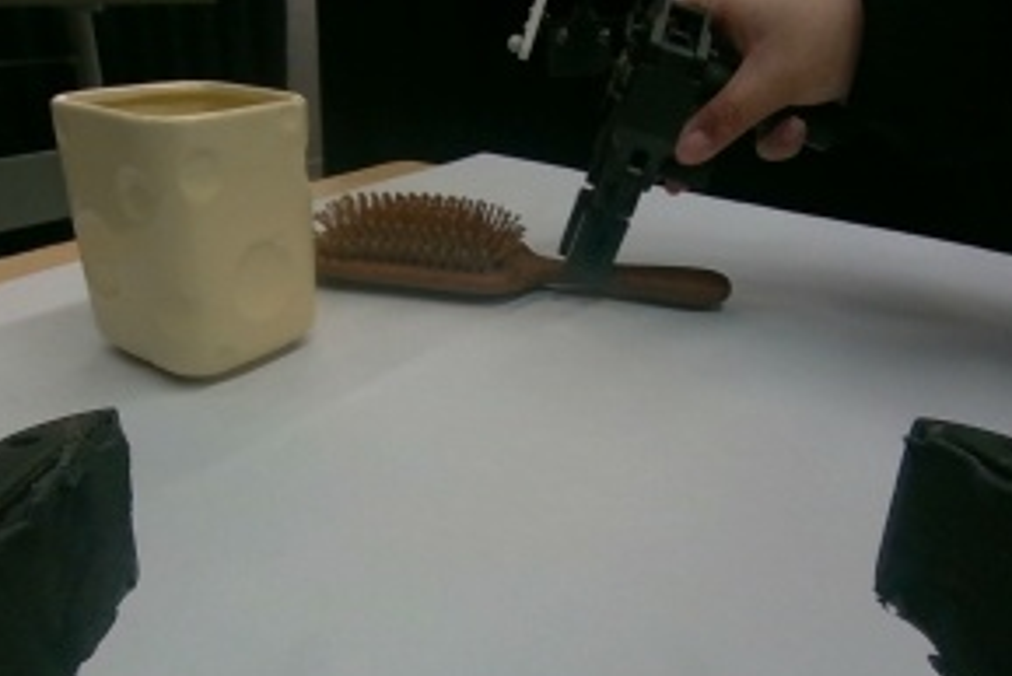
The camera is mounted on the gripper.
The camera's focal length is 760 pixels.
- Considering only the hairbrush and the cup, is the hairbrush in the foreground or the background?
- the background
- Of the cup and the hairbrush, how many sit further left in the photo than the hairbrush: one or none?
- one
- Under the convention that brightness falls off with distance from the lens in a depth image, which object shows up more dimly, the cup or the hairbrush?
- the hairbrush
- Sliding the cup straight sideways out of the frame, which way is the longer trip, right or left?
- right
